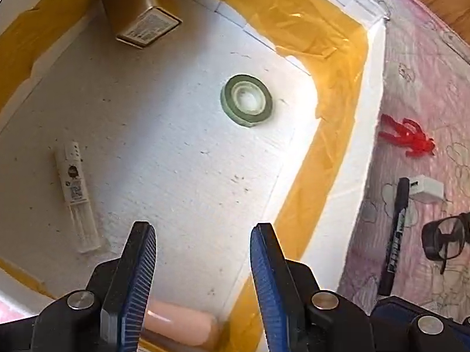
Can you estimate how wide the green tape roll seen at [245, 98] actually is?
The green tape roll seen at [245, 98]: about 4.9 cm.
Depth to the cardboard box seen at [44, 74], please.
Its depth is about 27.5 cm.
